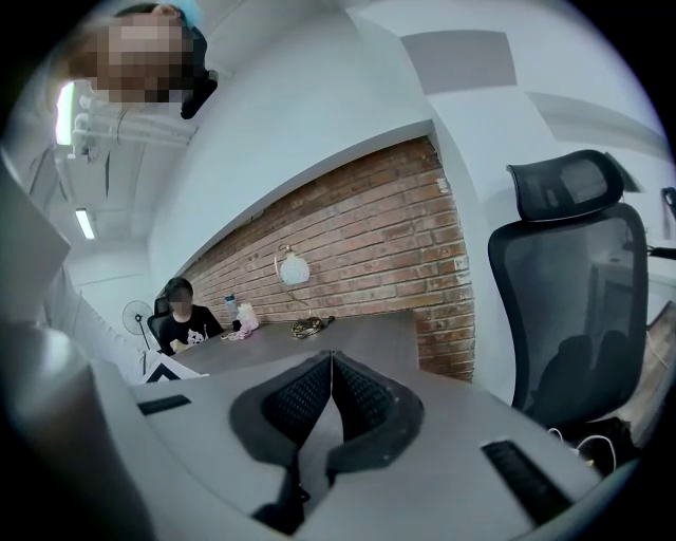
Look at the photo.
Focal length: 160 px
[request] Give the depth of the brick wall at (348, 228) relative to the camera. Answer in cm.
[reply] roughly 68.5 centimetres
[request] So how far away from us is the spot at pixel (421, 360) in this picture? Answer in cm.
[reply] roughly 62.3 centimetres
[request] Camera-to-spot at pixel (202, 237) range? Answer in cm.
[reply] roughly 100.3 centimetres
[request] What's the length of the vector from the spot at pixel (296, 141) to the brick wall at (348, 228)? Answer in cm.
[reply] roughly 46.3 centimetres
[request] Find the depth of the spot at pixel (331, 145). Answer in cm.
[reply] roughly 51.8 centimetres
[request] I'd like to know which is nearer the camera: the spot at pixel (195, 300) or the spot at pixel (438, 315).
[reply] the spot at pixel (438, 315)
[request] camera distance: the spot at pixel (296, 141) less than the spot at pixel (398, 136)? Answer yes or no.
[reply] no
